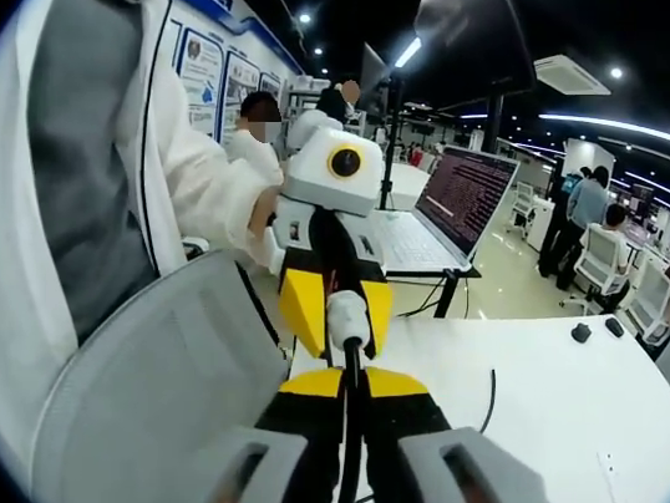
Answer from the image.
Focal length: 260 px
Could you estimate how far the surface at column 500, row 166 is from the camera? Tell me briefly.
Answer:
The depth of the surface at column 500, row 166 is 45 cm.
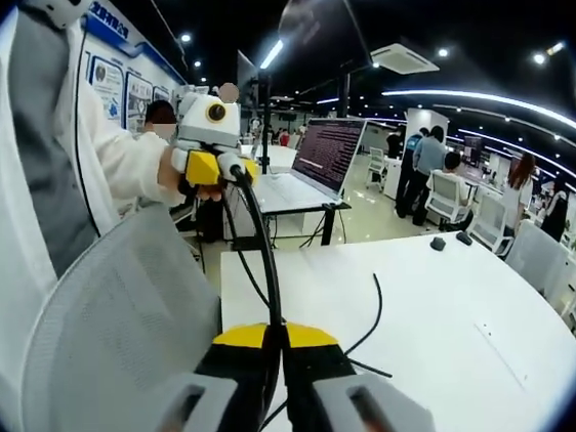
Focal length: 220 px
Could you estimate how far the surface at column 457, row 175 is from the camera? Tell me briefly.
Answer:
The depth of the surface at column 457, row 175 is 190 cm.
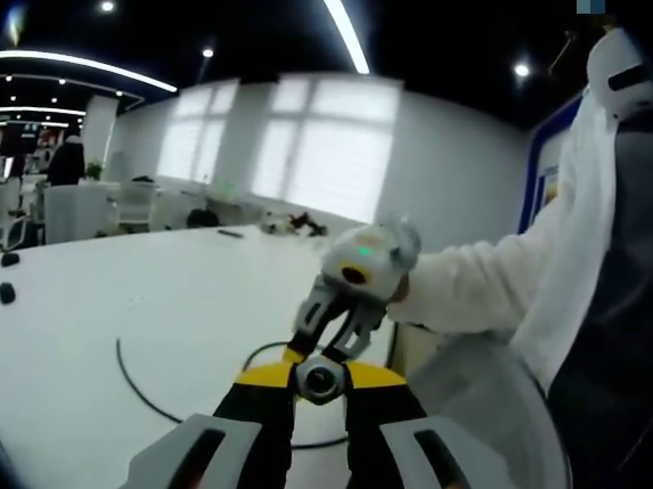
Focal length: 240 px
Could you estimate how far the surface at column 117, row 217 is from the camera? Tell me briefly.
Answer:
The depth of the surface at column 117, row 217 is 200 cm.
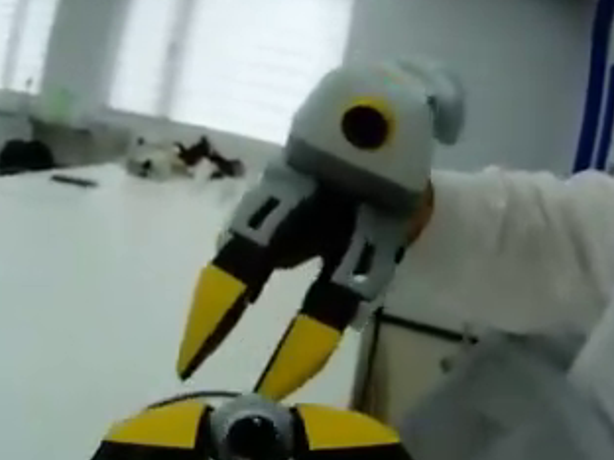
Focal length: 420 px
Could you estimate how far the surface at column 589, row 132 is from the camera? Tell me briefly.
Answer:
The depth of the surface at column 589, row 132 is 213 cm.
